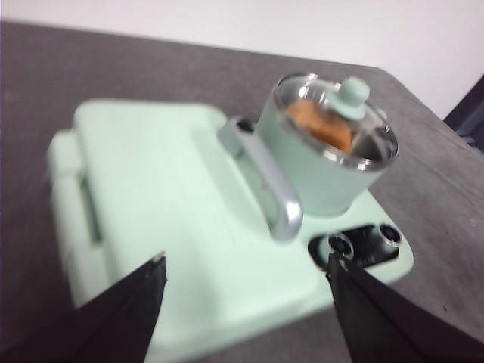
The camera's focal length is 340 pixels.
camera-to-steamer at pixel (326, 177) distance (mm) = 345
